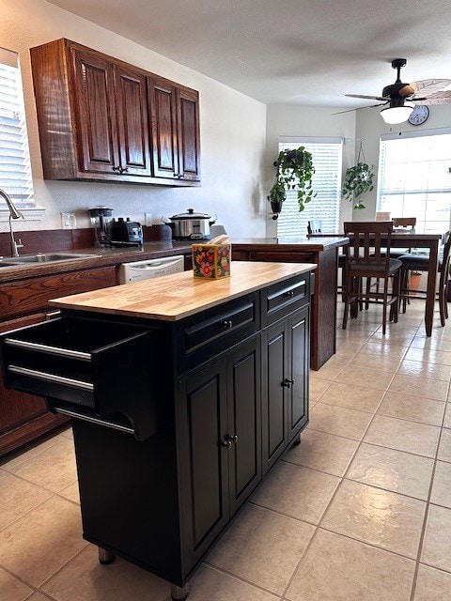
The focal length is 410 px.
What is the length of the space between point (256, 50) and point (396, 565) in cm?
375

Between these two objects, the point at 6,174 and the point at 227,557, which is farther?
the point at 6,174

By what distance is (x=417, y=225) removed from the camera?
5695 mm

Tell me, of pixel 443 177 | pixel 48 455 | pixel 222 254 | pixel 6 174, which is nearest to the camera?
pixel 222 254

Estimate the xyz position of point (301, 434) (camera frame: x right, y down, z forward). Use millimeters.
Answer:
(404, 715, 2195)

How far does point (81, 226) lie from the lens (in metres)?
2.99

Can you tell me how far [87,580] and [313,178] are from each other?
17.7 ft

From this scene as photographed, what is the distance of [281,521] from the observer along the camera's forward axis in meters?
1.59

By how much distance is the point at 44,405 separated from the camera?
2119 millimetres

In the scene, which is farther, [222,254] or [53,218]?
[53,218]

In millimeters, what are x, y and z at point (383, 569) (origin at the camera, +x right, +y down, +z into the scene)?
(524, 892, 1361)

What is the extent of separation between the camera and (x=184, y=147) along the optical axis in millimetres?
3486

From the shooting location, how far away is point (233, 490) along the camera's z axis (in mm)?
1457

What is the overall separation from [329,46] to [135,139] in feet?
6.26

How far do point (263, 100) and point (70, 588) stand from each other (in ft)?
17.2

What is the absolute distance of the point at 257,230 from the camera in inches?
214

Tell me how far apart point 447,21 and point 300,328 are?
2772 millimetres

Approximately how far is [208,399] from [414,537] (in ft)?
3.13

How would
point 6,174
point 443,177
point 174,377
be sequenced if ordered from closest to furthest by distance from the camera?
point 174,377, point 6,174, point 443,177

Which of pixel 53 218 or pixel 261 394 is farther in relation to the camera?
pixel 53 218

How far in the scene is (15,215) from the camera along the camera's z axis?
2244mm

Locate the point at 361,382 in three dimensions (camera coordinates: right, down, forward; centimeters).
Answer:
(95, 58, 288)

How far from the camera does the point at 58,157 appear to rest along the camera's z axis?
8.61 ft
